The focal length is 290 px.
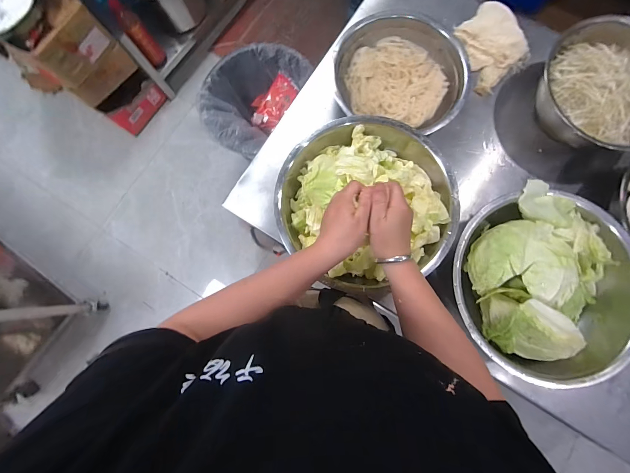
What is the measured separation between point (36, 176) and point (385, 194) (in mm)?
1961

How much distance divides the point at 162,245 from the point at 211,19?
1269 millimetres

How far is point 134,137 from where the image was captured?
159.7 centimetres

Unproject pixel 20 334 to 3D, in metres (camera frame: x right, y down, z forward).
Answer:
(-1.412, 0.472, 1.494)

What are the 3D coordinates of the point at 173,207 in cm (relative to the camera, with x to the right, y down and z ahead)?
(-71.9, -15.0, 153.7)

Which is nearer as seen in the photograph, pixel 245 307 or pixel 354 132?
pixel 245 307

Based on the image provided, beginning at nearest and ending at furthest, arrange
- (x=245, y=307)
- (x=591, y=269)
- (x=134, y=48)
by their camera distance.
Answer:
(x=245, y=307), (x=591, y=269), (x=134, y=48)

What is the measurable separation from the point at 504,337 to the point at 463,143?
1.423 ft

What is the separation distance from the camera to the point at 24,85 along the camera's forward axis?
1669 millimetres

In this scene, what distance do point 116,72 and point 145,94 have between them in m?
0.201

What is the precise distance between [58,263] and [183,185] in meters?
0.686

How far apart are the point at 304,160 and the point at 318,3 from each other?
1613 mm

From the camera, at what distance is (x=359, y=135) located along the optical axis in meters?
0.592

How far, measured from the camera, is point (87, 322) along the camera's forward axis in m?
1.440

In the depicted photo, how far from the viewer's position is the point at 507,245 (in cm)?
52.0

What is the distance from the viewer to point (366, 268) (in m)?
0.567

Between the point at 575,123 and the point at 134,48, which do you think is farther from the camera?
the point at 134,48

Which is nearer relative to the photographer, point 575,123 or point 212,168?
point 575,123

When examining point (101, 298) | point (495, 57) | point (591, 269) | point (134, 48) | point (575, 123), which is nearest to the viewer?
point (591, 269)

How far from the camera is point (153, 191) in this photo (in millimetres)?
1562

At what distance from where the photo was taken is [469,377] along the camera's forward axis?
354mm

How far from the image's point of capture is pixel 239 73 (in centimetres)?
117.9

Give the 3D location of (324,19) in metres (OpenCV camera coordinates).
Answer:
(0.058, -1.245, 1.670)
